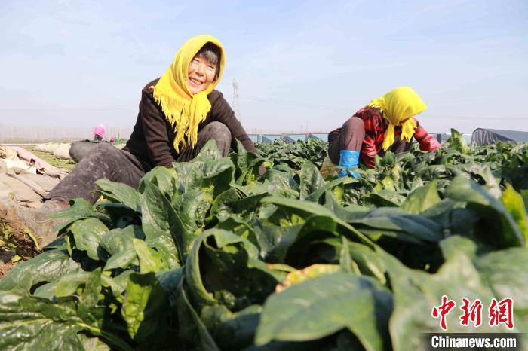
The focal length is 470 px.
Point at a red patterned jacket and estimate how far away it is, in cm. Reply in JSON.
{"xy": [379, 135], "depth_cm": 279.5}
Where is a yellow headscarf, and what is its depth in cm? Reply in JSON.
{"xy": [183, 97], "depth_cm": 217.8}
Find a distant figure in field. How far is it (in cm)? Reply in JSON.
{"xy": [379, 131], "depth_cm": 277.5}
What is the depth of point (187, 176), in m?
1.34
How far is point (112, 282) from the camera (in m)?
1.08
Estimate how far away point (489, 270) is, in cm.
89.2
